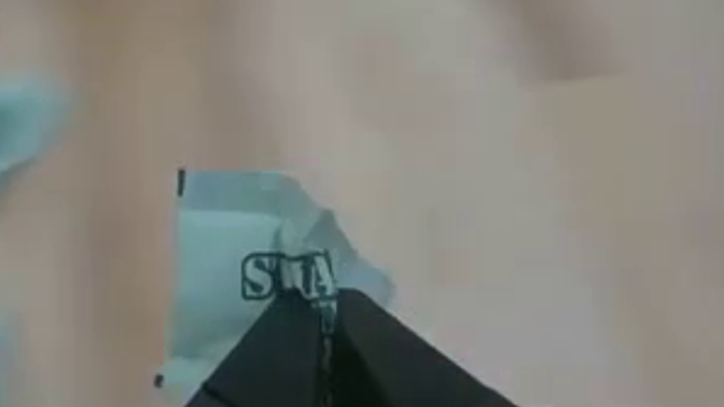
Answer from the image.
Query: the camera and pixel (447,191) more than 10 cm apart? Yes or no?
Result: yes
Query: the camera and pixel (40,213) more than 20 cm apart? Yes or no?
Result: yes
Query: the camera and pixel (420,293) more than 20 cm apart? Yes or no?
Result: yes
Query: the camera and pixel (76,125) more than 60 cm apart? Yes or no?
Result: no
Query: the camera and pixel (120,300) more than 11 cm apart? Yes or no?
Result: yes
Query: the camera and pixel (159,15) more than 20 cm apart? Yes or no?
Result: yes
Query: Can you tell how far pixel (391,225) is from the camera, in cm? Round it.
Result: about 27 cm
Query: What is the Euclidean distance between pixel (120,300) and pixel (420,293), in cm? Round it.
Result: about 10 cm
